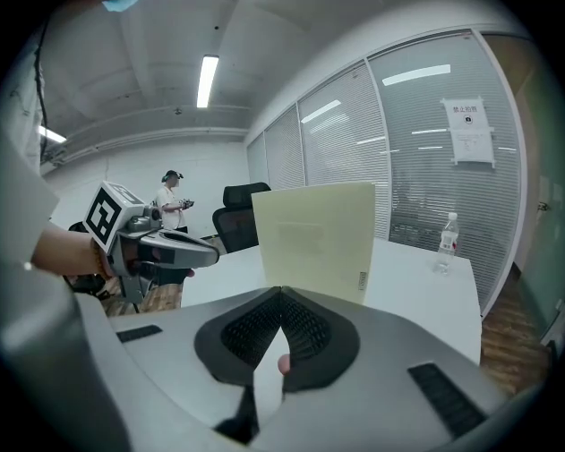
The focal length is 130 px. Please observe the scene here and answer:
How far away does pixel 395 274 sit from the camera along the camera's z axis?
395 millimetres

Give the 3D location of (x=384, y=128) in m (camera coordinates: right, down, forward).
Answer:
(0.873, -0.831, 0.841)

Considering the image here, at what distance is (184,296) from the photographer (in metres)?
0.389

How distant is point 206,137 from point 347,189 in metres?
4.128

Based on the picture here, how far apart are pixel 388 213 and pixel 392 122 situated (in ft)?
2.598

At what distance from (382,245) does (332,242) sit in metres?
0.622

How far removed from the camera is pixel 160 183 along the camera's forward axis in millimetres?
2518

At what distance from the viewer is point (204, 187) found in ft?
10.143

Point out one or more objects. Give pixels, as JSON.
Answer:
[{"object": "person", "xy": [172, 199]}]

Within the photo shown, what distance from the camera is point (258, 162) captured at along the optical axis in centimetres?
294.2

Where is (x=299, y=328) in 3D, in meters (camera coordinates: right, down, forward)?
(0.012, 0.071, 0.080)

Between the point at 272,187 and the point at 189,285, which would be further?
the point at 272,187

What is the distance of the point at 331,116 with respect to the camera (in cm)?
123.3

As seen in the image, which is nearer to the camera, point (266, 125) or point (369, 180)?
point (369, 180)

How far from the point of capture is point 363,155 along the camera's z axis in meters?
1.088

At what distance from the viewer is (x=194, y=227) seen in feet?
10.049

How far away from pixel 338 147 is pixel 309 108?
30.06 inches
